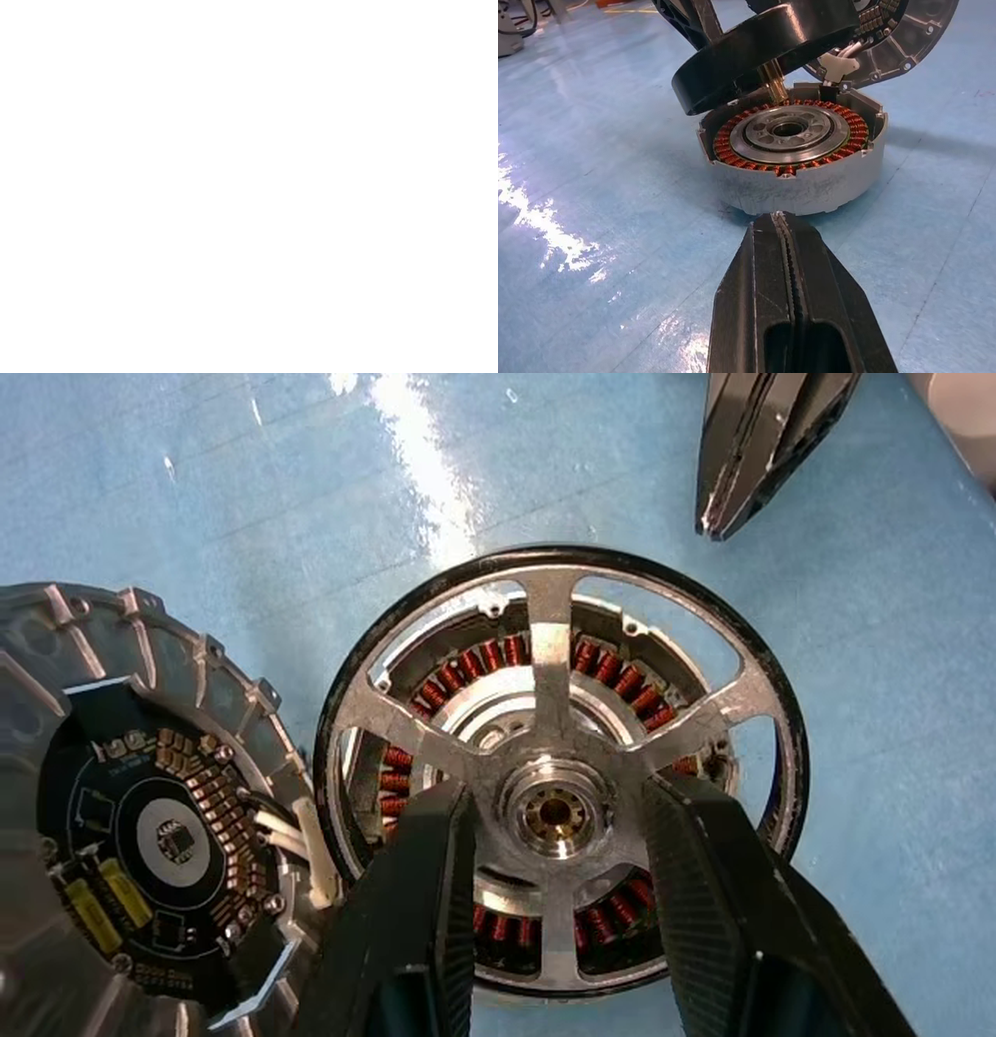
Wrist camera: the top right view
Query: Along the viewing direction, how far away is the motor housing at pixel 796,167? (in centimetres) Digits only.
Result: 14.4
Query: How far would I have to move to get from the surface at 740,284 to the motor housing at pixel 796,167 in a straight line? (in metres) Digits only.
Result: 0.084
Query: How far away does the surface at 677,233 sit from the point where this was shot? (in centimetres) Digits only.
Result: 16.9
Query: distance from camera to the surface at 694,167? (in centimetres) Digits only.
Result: 21.5
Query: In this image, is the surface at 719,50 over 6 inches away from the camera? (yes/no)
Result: no
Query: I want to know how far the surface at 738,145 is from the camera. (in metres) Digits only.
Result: 0.164
